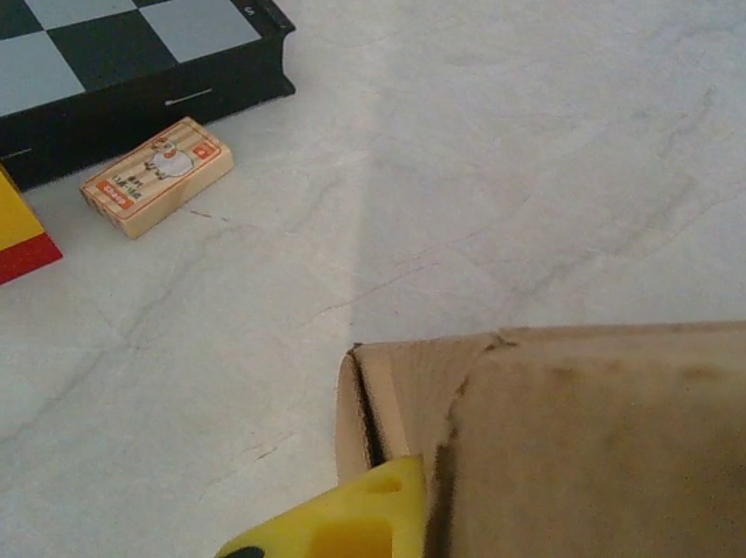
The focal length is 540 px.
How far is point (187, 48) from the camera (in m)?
0.241
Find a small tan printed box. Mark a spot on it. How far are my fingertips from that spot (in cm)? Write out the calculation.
Where the fingertips would meet: at (431, 489), depth: about 9.3 cm
Small tan printed box: at (157, 176), depth: about 23.7 cm
Ahead = object depth - fingertip depth = 23.7 - 9.3 = 14.4 cm
Right of the fingertips: about -12.0 cm
Down from the fingertips: about -8.4 cm
Total distance = sqrt(ahead^2 + right^2 + down^2) = sqrt(14.4^2 + (-12.0)^2 + (-8.4)^2) = 20.5 cm
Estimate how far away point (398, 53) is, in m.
0.328
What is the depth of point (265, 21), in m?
0.260
